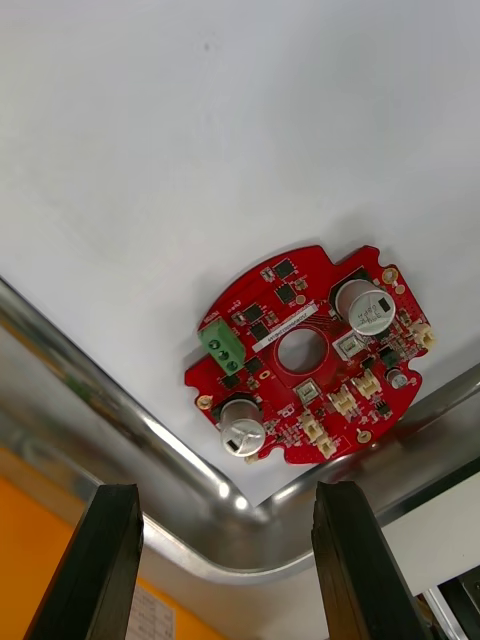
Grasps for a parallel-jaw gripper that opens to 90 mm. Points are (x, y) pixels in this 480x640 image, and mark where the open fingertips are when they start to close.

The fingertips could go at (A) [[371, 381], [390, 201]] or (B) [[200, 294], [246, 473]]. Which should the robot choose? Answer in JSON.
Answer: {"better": "B", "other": "finger_hits_object"}

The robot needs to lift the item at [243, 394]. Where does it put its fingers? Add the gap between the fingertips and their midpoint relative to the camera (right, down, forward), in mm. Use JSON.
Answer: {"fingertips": [[312, 266], [408, 418]], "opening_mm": 90, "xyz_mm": [54, 16, 155]}

